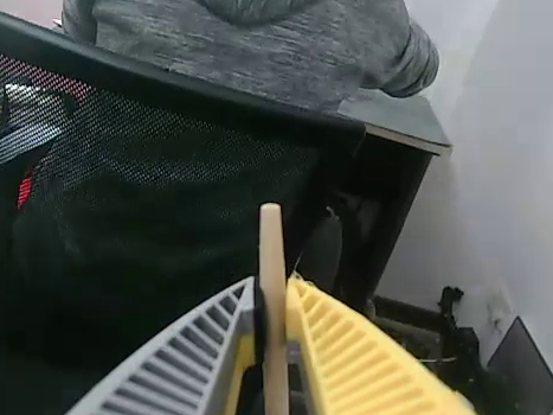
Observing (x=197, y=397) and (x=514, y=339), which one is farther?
(x=514, y=339)

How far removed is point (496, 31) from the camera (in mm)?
1489

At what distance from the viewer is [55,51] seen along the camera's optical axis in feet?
1.65

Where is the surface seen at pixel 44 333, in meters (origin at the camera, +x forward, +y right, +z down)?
(0.678, -0.284, 0.154)

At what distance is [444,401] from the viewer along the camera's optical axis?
8.8 cm

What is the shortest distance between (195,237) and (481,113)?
3.767 feet

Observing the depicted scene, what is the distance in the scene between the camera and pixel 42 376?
440 millimetres

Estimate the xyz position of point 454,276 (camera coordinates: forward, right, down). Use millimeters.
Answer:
(1538, 510, 199)

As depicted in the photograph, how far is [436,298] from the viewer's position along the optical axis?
63.32 inches

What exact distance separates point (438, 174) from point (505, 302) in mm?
428

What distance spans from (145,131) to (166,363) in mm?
477

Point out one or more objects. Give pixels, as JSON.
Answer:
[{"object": "held chopstick", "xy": [270, 241]}]

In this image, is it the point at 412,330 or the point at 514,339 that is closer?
the point at 514,339

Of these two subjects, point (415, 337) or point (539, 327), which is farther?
point (415, 337)

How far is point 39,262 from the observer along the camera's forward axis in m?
0.63

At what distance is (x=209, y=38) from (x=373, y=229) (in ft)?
3.58

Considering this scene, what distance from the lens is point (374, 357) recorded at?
0.10 metres

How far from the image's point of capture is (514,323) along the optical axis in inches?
49.63
